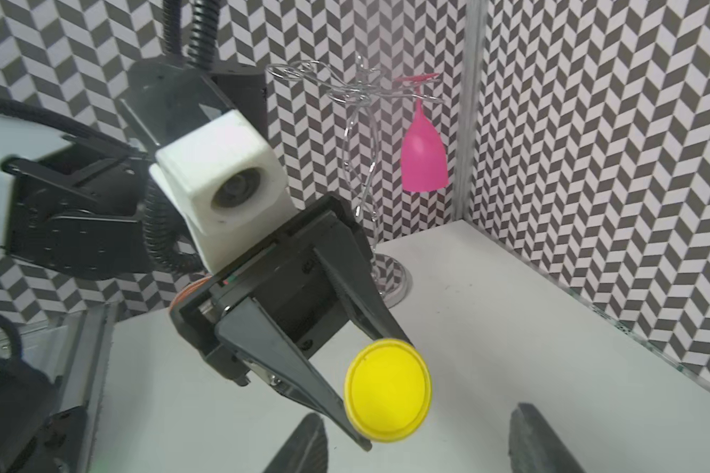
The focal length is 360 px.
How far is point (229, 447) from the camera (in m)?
0.410
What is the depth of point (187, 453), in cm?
40.2
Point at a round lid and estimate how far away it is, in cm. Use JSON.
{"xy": [387, 391], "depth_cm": 13.3}
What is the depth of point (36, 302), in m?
0.559
